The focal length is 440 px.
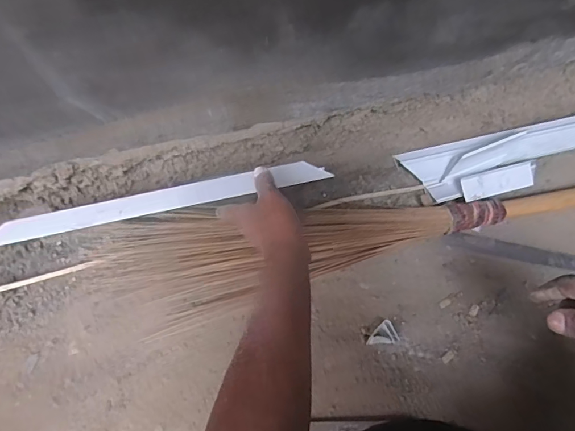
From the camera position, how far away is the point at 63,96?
0.47m

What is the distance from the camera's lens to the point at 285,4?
437mm

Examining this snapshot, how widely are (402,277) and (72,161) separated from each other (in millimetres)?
517

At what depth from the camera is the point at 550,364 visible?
65.5 cm

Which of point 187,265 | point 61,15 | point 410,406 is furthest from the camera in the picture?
point 187,265

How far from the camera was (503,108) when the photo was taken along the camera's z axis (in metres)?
0.75

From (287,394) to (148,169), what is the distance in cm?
40.0

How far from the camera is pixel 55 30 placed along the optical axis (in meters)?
0.40

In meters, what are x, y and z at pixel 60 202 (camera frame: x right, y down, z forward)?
(-0.334, -0.020, 0.667)

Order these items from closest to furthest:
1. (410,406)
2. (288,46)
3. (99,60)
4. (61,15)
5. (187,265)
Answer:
(61,15), (99,60), (288,46), (410,406), (187,265)

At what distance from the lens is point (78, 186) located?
24.99 inches

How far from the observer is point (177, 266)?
704mm

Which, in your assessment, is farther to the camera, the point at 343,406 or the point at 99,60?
the point at 343,406

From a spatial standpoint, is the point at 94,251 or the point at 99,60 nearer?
the point at 99,60

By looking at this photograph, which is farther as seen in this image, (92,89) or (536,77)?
(536,77)

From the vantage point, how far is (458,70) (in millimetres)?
606

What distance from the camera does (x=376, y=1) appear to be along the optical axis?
1.516ft

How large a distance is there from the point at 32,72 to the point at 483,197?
649 mm

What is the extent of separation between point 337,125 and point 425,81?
0.466 ft

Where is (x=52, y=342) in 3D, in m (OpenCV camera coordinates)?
(-0.360, 0.195, 0.697)

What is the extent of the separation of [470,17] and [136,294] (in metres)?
0.62

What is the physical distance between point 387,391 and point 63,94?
1.883 ft

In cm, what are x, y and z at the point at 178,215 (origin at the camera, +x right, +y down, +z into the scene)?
(-16.4, 0.0, 67.9)
